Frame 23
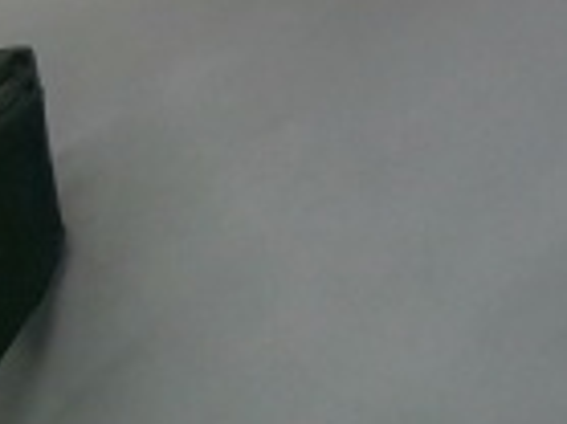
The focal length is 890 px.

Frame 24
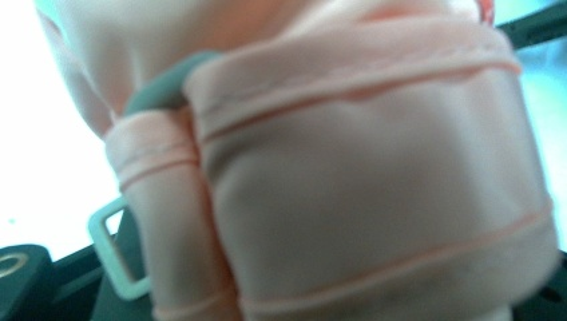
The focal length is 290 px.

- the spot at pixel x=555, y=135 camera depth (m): 0.193
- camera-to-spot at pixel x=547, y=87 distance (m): 0.203
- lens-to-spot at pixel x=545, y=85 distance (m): 0.203
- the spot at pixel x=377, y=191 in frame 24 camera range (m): 0.051
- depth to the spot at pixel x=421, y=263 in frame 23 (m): 0.096
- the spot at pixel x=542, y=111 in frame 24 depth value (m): 0.198
